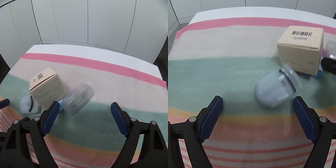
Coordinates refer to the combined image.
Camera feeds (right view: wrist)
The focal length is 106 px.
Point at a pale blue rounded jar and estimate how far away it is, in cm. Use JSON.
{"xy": [274, 89], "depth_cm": 11.6}
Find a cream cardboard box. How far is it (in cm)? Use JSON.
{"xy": [302, 49], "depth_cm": 10.5}
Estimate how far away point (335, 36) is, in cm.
20.3
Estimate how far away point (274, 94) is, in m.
0.114
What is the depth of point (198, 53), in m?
0.159
